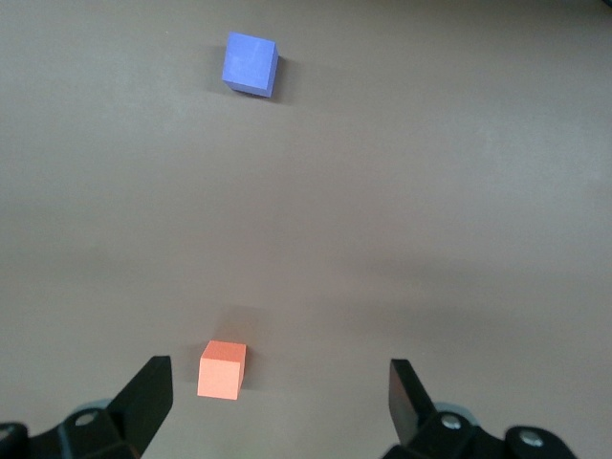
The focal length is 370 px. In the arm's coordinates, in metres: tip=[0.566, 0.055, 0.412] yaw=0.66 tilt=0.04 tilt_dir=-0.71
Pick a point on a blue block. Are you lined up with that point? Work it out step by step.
Blue block: at (251, 56)
Spot straight below the gripper: (296, 227)
Error right in the image ≈ -0.053 m
Error up in the image ≈ 0.232 m
Image right, in the arm's axes = (cos(yaw), sin(yaw)) = (cos(0.66), sin(0.66)) = (0.790, 0.613)
Image up, in the arm's axes = (-sin(yaw), cos(yaw)) = (-0.613, 0.790)
Move = error right · image right + error up · image up = -0.053 · (0.790, 0.613) + 0.232 · (-0.613, 0.790) = (-0.184, 0.151) m
New position = tip + move = (0.566, 0.055) + (-0.184, 0.151) = (0.382, 0.206) m
Distance to move = √((-0.184)² + 0.151²) = 0.238 m
Lined up (within 0.02 m)? 0.238 ≥ 0.02, so no
